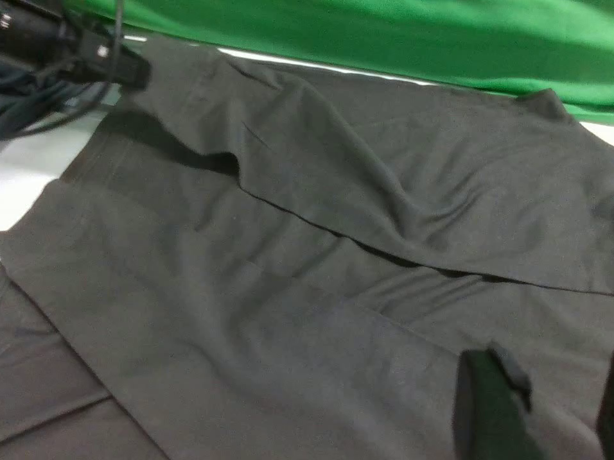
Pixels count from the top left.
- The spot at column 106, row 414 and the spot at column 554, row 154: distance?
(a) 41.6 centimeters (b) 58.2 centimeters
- a
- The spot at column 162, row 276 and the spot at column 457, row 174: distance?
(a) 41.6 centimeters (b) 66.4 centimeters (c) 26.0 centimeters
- c
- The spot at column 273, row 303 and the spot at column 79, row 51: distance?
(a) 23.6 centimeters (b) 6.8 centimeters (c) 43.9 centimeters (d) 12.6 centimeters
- a
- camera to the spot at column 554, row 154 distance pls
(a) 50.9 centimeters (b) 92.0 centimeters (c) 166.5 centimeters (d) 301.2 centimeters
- a
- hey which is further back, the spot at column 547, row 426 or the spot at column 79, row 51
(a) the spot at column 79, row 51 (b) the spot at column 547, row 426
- a
